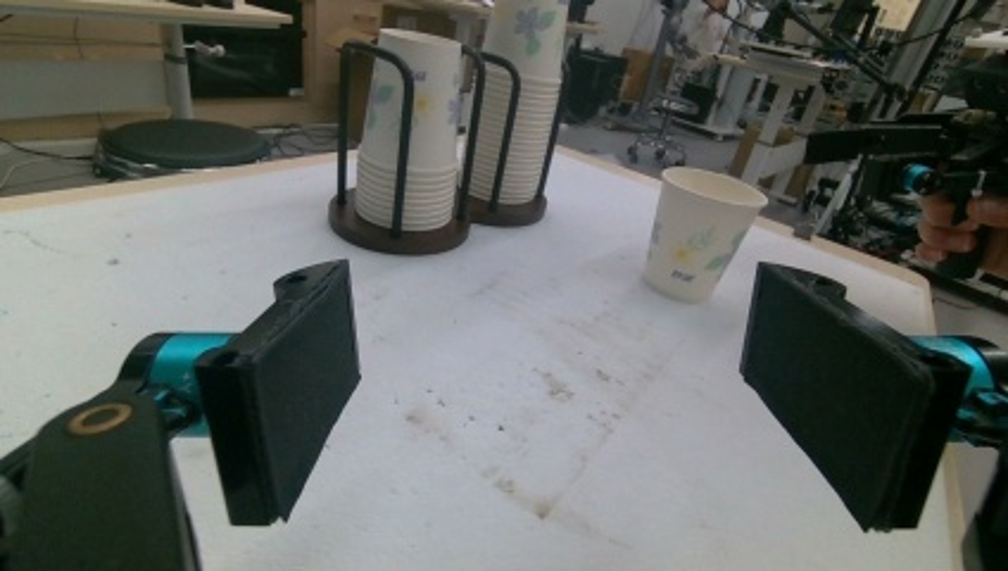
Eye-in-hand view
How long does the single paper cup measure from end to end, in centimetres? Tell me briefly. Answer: around 9.7 centimetres
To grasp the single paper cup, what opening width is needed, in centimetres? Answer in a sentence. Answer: I'd put it at 5.7 centimetres.
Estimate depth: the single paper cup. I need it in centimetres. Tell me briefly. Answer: About 34.5 centimetres.
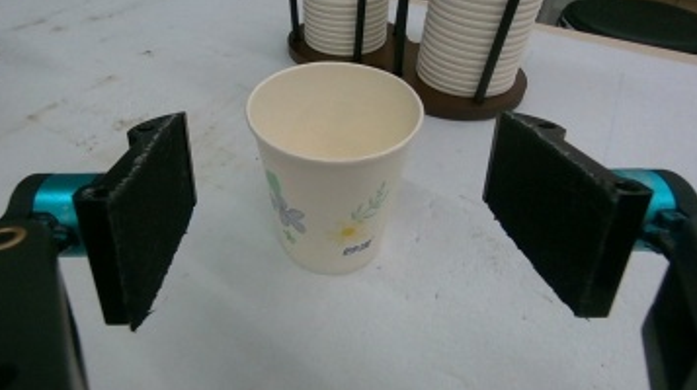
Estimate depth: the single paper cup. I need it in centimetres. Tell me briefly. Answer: About 14.7 centimetres.
